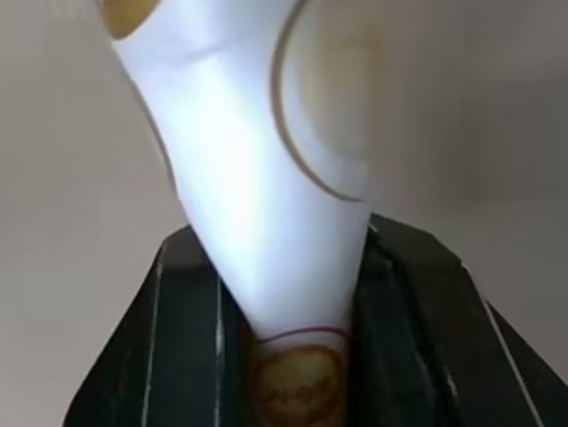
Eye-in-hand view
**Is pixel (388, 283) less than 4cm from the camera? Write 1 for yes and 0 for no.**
0

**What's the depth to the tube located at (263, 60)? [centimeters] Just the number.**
5.8

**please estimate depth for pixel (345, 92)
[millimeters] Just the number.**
61

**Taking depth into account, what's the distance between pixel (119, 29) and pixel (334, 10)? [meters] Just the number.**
0.018

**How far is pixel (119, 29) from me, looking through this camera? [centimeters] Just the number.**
6.2

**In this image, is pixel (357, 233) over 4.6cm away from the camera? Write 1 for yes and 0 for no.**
1

